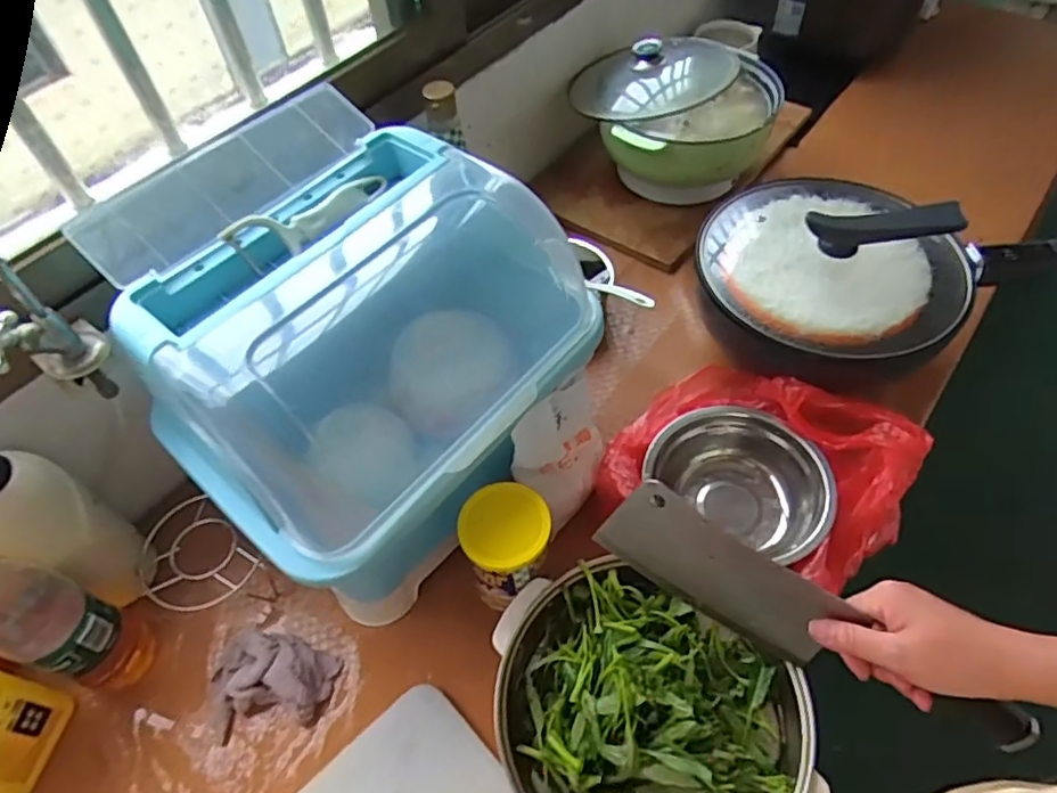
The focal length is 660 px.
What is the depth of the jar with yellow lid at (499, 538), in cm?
58.9
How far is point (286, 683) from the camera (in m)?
0.56
